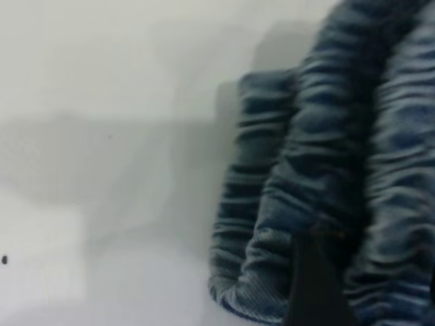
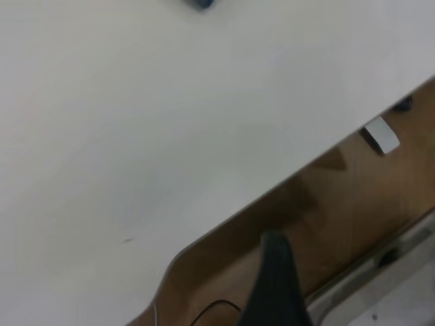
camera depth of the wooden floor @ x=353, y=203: 106.5 cm
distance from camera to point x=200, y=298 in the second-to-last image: 13.5 cm
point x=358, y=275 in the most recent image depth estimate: 87.6 cm
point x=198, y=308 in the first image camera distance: 13.4 cm
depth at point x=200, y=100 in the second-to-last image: 14.8 cm
